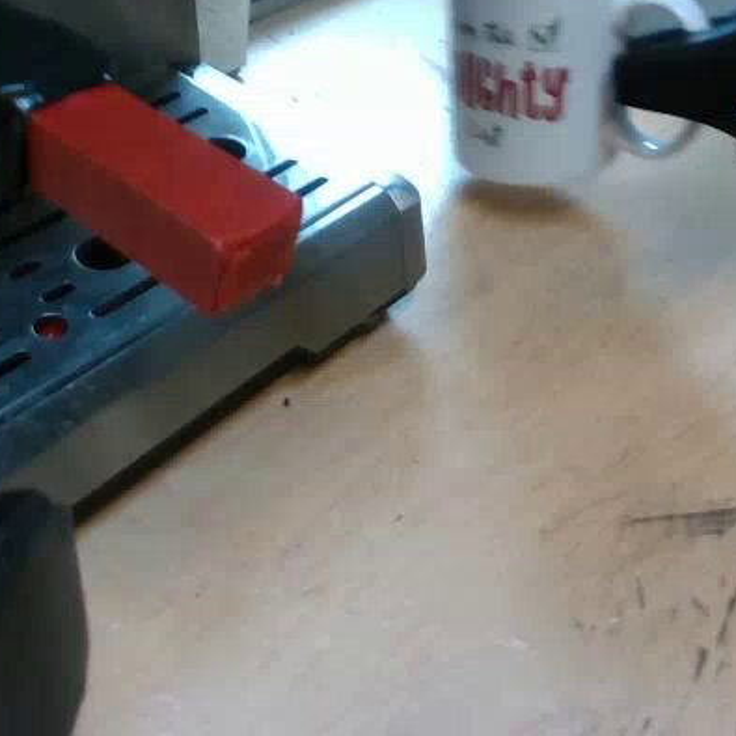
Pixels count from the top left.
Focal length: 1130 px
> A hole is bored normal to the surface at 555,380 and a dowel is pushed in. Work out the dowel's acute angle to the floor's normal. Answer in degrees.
about 0 deg
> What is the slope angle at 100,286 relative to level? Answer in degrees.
about 0 deg
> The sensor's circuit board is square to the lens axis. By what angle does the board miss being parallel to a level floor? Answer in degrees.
about 47 deg
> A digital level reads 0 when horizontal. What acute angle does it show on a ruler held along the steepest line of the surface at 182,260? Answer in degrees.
about 86 deg
